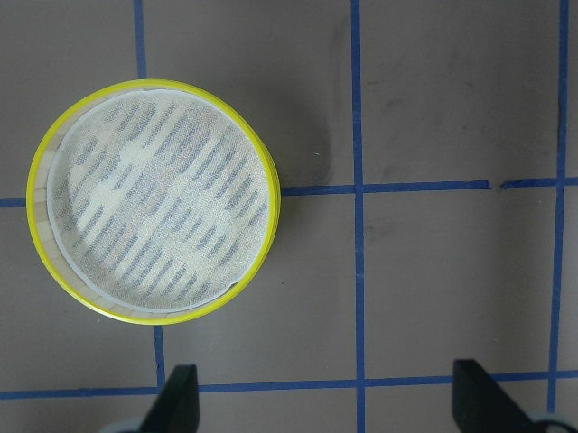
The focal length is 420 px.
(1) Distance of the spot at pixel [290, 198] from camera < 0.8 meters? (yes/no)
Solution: yes
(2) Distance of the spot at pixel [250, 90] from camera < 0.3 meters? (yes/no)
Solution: no
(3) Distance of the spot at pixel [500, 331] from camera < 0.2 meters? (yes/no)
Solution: no
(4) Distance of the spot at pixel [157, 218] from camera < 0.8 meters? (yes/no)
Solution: yes
